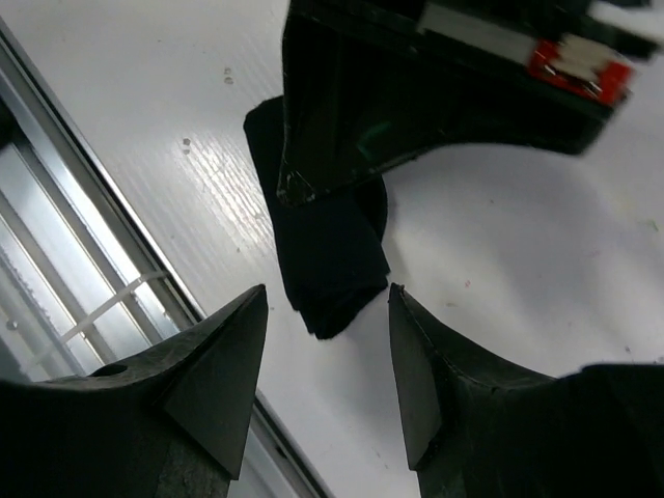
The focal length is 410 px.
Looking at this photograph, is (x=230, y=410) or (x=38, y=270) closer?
(x=230, y=410)

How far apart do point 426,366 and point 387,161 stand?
0.078 metres

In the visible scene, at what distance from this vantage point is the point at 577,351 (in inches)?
8.07

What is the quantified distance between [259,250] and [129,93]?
4.31 inches

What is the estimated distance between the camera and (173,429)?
0.071 metres

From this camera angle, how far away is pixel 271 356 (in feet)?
0.711

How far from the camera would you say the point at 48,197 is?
0.721 ft

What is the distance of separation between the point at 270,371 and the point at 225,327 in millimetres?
122

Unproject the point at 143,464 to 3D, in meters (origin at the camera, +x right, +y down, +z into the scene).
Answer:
(-0.031, 0.034, 0.064)

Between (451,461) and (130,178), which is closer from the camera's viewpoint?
(451,461)

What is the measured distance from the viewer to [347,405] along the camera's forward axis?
8.47 inches

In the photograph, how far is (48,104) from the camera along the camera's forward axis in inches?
8.65

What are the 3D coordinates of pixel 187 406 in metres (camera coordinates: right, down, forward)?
(-0.029, 0.030, 0.076)

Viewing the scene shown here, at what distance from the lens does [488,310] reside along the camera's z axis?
0.680 feet

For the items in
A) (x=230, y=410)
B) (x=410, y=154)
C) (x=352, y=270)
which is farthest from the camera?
(x=352, y=270)

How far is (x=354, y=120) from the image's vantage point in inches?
5.57

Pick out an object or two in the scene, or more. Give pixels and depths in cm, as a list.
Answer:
- rail (83, 218): 22.0 cm

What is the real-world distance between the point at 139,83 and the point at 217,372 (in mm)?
185
